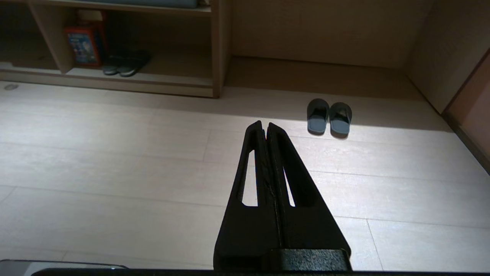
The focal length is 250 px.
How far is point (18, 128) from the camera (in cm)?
107.2
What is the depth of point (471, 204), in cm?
90.0
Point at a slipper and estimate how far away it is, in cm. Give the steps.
Position in the image: (317, 105)
Opposite edges: (307, 116), (327, 116)
Size in pixels = 327 - 307 = 20 px
True size: about 10.1 cm
Distance from the camera = focal length * true size / size in pixels = 250 * 10.1 / 20 = 126.2 cm
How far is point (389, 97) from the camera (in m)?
1.41
